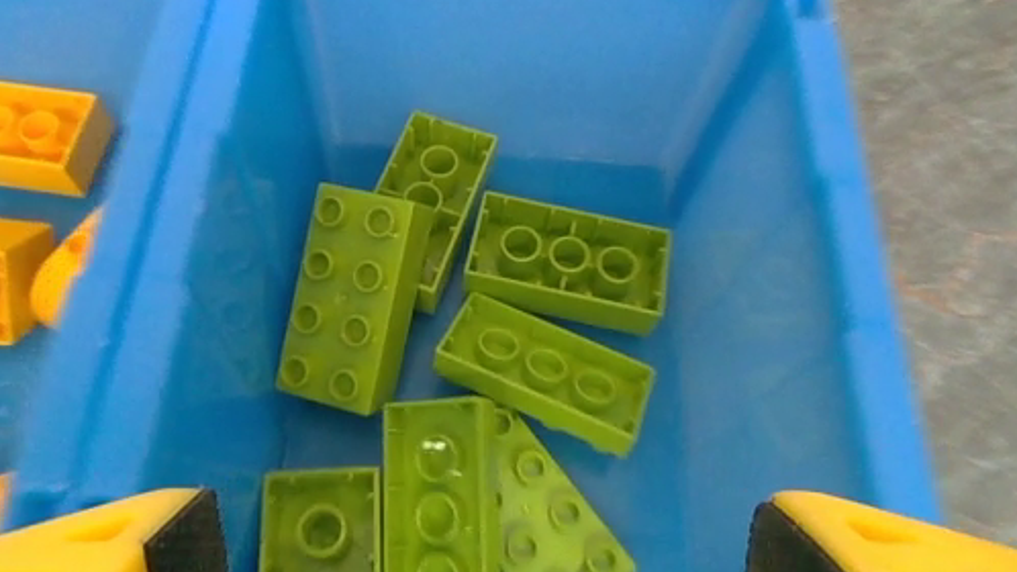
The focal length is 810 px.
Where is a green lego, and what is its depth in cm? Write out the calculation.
Position in the image: (356, 287)
Endpoints: (330, 405), (377, 194)
Apparent size = √((377 - 330)² + (405 - 194)²) = 216 px
True size ≈ 6.3 cm
Depth = focal length · true size / apparent size = 810 · 6.3 / 216 = 23.6 cm
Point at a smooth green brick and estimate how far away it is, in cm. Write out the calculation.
Position in the image: (319, 532)
Endpoints: (262, 533), (380, 533)
Apparent size = 380 - 262 = 118 px
True size ≈ 3.2 cm
Depth = focal length · true size / apparent size = 810 · 3.2 / 118 = 22.0 cm
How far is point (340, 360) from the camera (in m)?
0.235
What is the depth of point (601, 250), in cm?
26.8
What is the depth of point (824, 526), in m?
0.079
